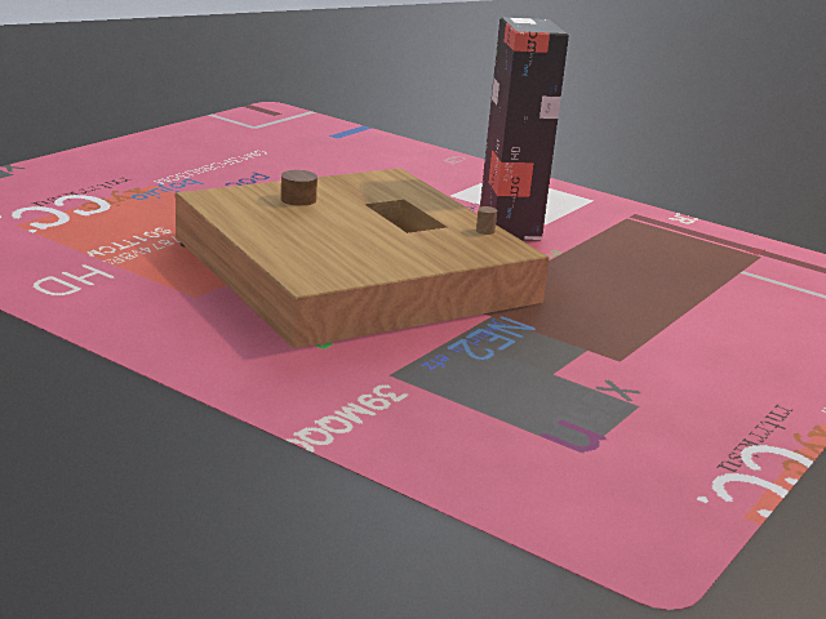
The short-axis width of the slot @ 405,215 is 2.1 centimetres.
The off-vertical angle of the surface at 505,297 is 0 deg.
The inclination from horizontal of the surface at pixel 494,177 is 89 deg.
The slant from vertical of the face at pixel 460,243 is 90 deg.
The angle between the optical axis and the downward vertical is 66 deg.
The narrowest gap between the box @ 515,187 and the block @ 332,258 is 2.1 centimetres.
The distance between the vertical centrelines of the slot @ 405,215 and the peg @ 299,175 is 5.1 centimetres.
